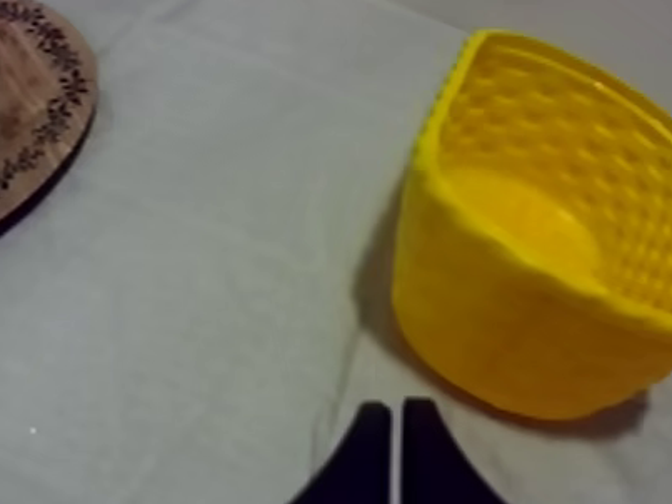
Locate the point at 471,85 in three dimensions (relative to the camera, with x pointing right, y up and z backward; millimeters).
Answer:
(81, 102, -383)

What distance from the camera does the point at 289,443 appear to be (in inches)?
10.89

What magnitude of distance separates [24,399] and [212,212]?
0.488 ft

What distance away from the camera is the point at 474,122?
0.413 m

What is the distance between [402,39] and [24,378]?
421 millimetres

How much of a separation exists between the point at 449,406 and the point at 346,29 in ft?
1.152

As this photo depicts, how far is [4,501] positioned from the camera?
223 mm

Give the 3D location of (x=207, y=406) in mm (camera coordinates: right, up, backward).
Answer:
(-58, -68, -279)

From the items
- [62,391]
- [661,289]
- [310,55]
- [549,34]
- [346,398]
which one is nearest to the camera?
[62,391]

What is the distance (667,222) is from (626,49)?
0.282 m

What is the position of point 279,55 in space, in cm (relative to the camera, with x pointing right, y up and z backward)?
(-4.5, 14.9, -48.0)

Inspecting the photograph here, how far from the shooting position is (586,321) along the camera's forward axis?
0.243 metres

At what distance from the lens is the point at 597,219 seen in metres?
0.425

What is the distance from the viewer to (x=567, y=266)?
1.326 ft

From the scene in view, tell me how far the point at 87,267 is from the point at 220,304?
71 millimetres

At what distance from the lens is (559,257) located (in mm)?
407

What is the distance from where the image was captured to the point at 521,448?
304 mm

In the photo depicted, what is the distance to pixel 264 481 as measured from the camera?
0.261 m

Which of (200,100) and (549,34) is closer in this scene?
(200,100)

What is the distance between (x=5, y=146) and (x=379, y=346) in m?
0.240

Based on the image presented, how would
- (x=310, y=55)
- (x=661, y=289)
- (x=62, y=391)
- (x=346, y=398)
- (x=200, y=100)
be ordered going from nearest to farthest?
(x=62, y=391) < (x=346, y=398) < (x=661, y=289) < (x=200, y=100) < (x=310, y=55)

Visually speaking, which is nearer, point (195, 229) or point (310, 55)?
point (195, 229)

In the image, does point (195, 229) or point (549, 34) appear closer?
point (195, 229)
